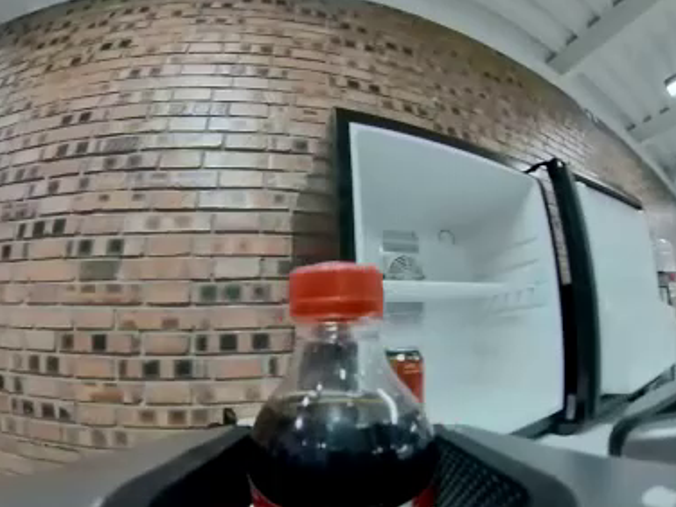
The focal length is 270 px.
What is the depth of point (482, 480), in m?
0.074
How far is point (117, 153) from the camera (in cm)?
58.3
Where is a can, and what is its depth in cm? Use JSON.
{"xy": [407, 360], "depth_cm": 36.3}
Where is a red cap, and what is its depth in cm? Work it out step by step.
Position in the image: (322, 290)
Edges: (290, 291), (382, 291)
Apparent size = 382 - 290 = 92 px
Physical size ~ 3.2 cm
Depth = focal length * physical size / apparent size = 270 * 3.2 / 92 = 9.4 cm
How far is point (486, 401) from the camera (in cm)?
51.1
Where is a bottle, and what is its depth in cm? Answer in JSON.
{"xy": [344, 453], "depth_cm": 7.7}
